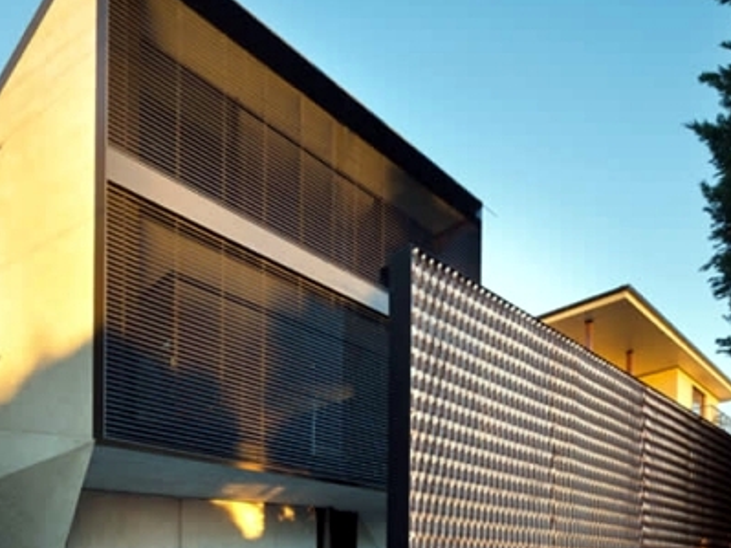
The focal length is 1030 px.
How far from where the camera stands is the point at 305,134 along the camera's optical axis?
14832 millimetres

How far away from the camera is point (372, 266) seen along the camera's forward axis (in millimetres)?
16586

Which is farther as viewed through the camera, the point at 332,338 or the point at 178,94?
the point at 332,338

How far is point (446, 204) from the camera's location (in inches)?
756

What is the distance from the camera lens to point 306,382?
46.8ft

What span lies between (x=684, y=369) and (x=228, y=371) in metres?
19.6

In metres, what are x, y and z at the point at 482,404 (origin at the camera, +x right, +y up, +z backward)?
(0.67, -0.75, -6.03)

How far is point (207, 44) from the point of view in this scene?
12748 millimetres

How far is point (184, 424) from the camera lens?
1158cm

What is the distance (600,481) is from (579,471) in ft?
1.54

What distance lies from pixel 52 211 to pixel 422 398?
6760mm

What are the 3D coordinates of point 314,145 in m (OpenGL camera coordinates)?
(-0.75, 1.87, -15.04)

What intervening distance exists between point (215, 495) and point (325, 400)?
202 centimetres

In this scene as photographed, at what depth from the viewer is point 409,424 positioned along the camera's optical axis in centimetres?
525

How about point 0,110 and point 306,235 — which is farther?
point 306,235

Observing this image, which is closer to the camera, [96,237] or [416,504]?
[416,504]

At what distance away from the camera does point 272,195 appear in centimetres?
1389

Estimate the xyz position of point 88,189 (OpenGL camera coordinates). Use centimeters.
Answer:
(-287, 87, -1056)

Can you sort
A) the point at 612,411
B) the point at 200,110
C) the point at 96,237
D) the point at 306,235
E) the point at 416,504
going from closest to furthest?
the point at 416,504
the point at 612,411
the point at 96,237
the point at 200,110
the point at 306,235

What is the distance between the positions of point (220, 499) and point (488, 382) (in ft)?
31.4

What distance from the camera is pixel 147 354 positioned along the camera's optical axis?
11141 millimetres

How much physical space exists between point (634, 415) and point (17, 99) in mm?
7696

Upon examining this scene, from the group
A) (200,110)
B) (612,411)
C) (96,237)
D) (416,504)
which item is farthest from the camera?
(200,110)
